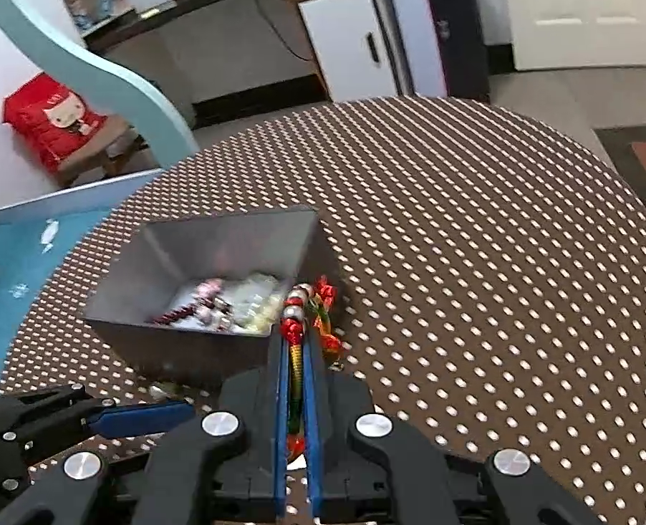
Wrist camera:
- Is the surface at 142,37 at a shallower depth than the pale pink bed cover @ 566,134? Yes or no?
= not in the image
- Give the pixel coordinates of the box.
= 220,278
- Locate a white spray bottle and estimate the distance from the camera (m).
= white spray bottle not found
